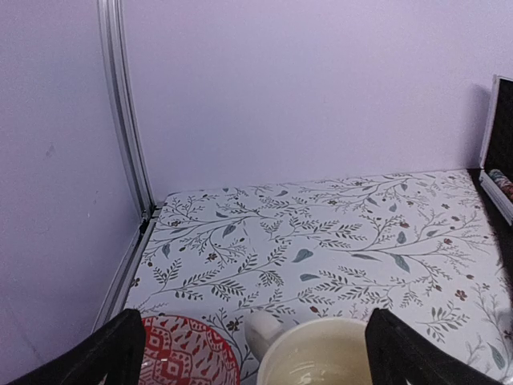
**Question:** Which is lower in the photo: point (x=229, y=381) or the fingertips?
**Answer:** point (x=229, y=381)

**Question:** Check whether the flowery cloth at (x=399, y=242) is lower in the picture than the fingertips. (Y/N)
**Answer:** N

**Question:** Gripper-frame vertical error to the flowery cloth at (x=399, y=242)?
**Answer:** 12.6 centimetres down

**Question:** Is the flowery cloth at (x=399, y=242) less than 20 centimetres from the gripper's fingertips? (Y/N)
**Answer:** N

